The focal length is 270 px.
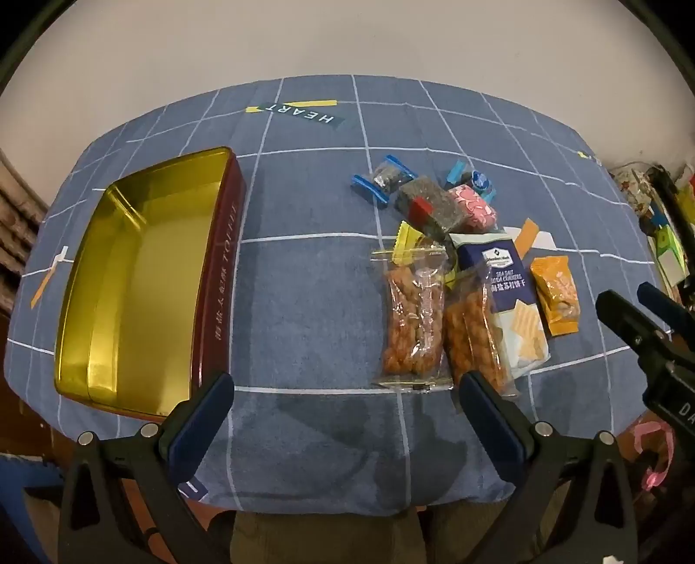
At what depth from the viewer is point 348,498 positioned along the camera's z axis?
145mm

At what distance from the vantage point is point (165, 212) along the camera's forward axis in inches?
9.33

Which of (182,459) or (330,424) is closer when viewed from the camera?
(182,459)

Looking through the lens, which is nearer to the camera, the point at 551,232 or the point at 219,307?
the point at 219,307

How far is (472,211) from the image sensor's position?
211mm

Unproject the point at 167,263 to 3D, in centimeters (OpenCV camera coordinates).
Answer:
(-17.2, -3.0, 21.4)

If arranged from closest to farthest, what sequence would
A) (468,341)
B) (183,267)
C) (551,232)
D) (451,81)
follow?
(468,341) → (183,267) → (551,232) → (451,81)

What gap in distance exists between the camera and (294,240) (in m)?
0.223

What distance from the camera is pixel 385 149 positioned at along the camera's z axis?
10.75 inches

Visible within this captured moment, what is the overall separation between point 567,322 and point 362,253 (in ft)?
0.670

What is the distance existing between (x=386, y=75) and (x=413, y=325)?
46.2 centimetres

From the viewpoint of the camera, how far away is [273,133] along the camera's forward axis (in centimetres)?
28.7

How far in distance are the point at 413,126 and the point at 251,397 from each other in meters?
0.356

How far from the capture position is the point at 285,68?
342mm

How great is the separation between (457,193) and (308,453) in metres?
0.245

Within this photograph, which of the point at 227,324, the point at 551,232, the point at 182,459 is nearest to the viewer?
the point at 182,459

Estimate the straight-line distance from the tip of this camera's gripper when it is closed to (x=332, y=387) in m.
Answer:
0.056

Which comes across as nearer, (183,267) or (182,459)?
(182,459)

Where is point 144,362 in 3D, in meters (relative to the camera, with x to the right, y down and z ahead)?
(-0.178, 0.059, 0.180)

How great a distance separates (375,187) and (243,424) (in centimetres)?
22.6

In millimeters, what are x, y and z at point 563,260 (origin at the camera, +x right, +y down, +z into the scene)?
(218, -35, 203)

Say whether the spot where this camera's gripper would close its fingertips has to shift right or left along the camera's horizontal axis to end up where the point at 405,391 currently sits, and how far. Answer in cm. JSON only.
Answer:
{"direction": "right", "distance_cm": 4.1}

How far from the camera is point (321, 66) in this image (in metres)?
0.345

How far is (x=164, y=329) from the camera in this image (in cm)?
19.2

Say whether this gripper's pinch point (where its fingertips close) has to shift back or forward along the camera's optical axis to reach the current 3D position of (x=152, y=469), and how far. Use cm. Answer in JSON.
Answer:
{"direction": "back", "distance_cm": 8.7}

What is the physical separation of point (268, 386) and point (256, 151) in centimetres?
26.0

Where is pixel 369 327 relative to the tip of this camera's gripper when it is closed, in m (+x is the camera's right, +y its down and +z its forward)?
(0.017, -0.011, 0.064)
